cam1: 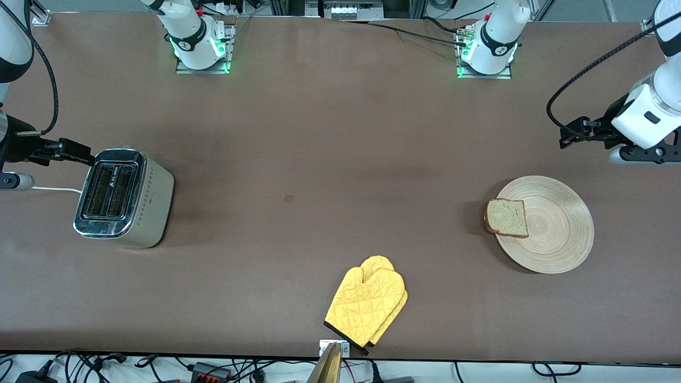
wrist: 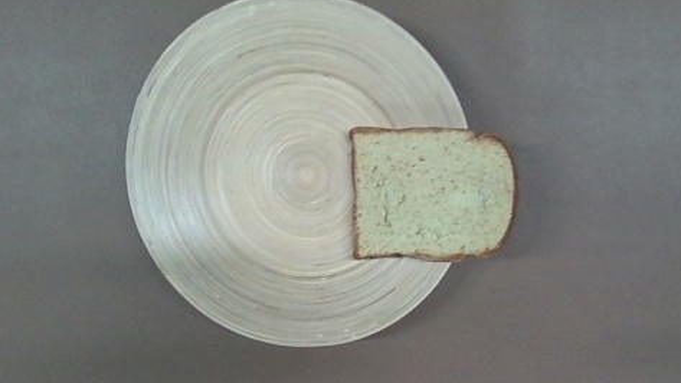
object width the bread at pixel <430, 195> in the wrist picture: 14 cm
